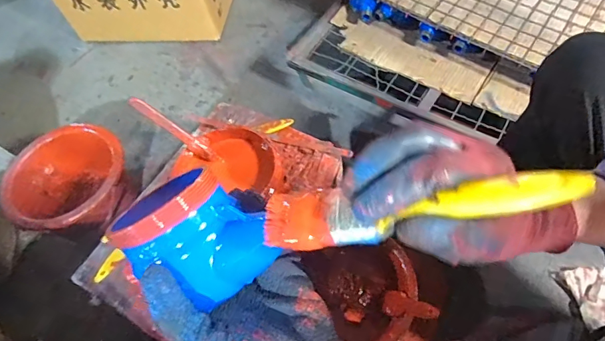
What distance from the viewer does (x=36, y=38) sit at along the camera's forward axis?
1359mm

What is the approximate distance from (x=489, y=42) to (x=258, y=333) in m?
0.79

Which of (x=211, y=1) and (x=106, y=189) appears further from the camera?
(x=211, y=1)

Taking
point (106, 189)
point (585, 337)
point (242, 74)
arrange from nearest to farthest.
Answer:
point (585, 337) < point (106, 189) < point (242, 74)

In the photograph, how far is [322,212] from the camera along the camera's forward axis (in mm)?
250

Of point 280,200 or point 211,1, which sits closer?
point 280,200

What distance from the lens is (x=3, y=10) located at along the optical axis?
1.44 m

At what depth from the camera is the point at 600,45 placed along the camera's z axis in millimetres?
454

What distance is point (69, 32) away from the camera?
1.35 meters

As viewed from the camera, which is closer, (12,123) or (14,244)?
(14,244)

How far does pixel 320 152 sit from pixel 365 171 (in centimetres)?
51.9

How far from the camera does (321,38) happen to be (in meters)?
1.00

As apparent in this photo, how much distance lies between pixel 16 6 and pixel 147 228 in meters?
1.52

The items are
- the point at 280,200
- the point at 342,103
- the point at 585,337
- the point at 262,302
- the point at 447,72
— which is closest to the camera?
the point at 280,200

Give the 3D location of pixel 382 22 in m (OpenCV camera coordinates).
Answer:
(0.195, -0.358, 1.017)

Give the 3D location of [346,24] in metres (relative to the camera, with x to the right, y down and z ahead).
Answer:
(0.106, -0.352, 1.020)

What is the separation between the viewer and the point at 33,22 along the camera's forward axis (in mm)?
1392

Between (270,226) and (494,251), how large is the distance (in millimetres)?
129

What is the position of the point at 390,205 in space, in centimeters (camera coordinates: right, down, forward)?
(4.7, 1.8, 22.5)

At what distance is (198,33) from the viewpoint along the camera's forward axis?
1.22 m

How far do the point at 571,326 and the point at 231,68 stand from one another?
969mm

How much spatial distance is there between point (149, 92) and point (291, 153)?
586 mm

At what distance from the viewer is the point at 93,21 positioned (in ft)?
3.98
